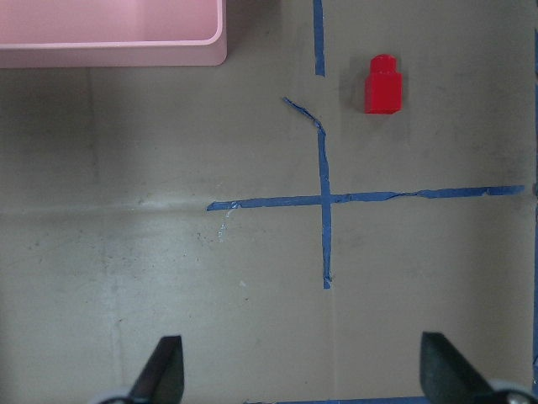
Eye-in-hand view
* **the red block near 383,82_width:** 3 centimeters.
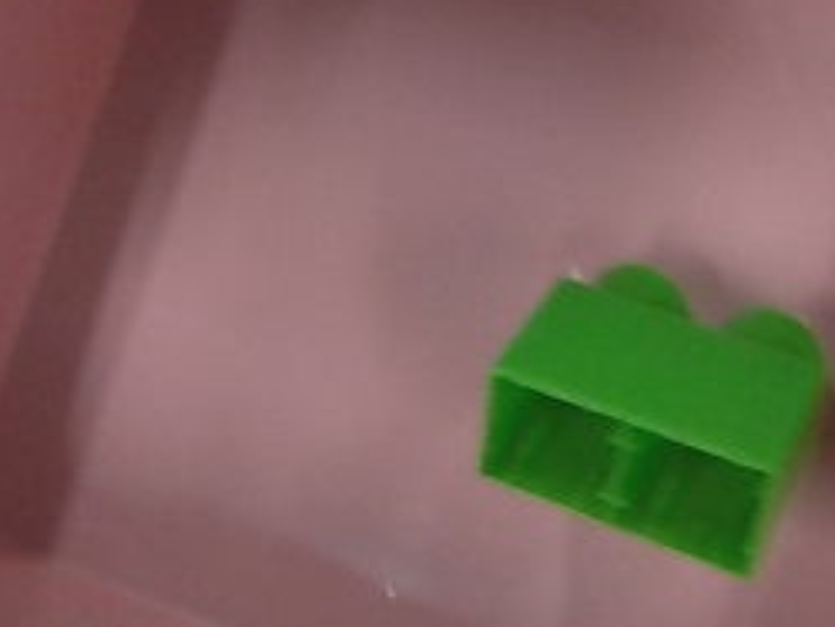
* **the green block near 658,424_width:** 7 centimeters.
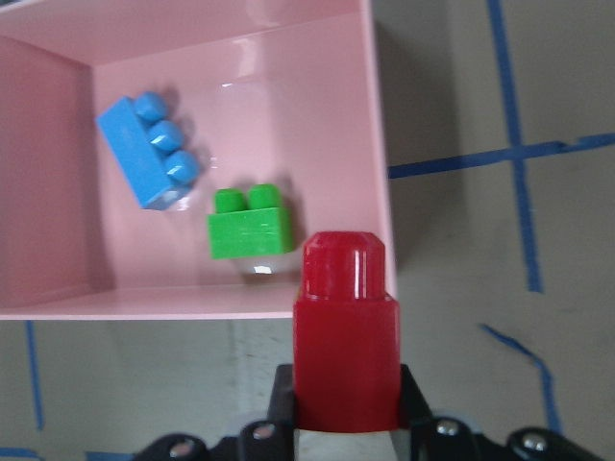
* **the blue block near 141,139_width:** 6 centimeters.
